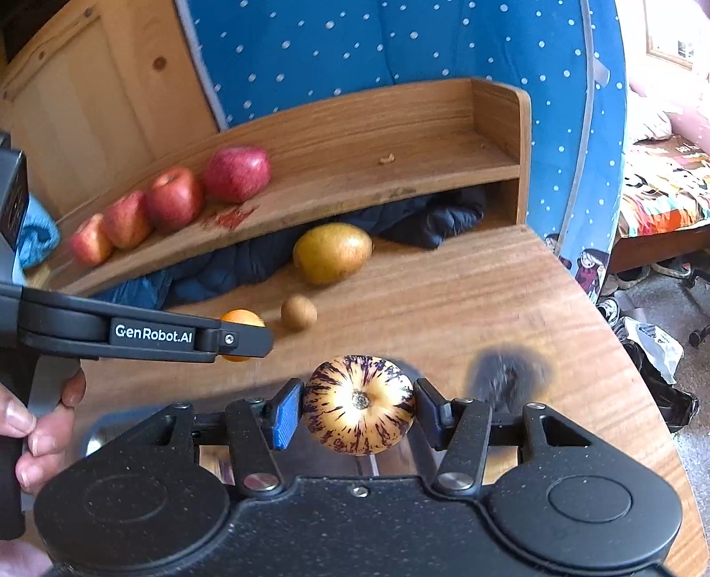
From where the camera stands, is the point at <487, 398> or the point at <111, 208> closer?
point at <487, 398>

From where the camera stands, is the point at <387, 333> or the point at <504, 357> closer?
point at <504, 357>

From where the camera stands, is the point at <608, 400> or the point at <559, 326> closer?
point at <608, 400>

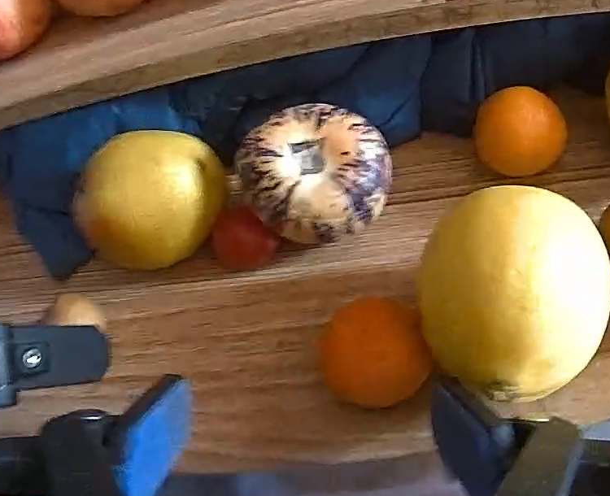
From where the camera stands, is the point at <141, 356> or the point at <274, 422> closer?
point at <274, 422>

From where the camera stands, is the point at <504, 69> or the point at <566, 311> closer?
point at <566, 311>

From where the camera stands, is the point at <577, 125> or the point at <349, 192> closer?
point at <349, 192>

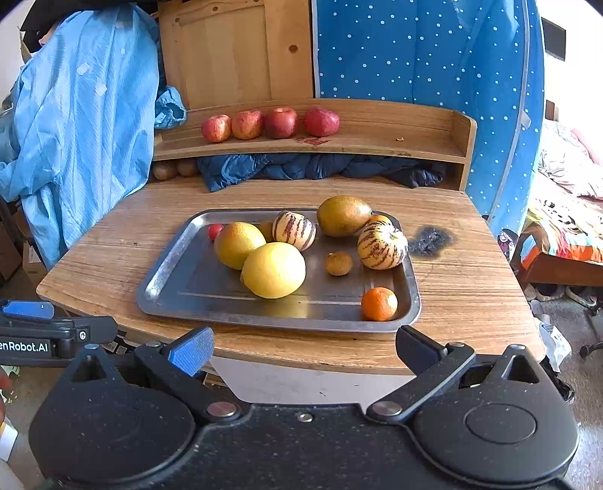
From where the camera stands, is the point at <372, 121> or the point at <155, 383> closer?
point at <155, 383>

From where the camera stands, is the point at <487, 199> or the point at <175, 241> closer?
point at <175, 241>

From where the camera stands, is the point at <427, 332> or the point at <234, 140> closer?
point at <427, 332>

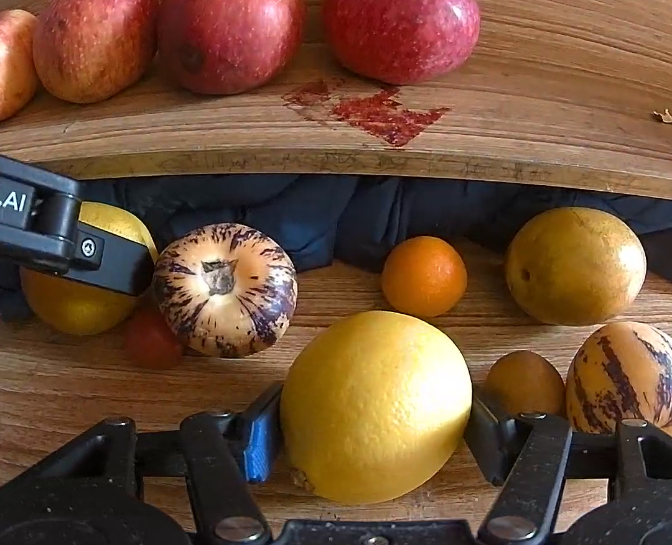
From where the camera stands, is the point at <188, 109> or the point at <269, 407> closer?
point at <269, 407>

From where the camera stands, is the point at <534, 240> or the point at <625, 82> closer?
point at <534, 240>

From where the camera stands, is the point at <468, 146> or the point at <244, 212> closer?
point at <468, 146>

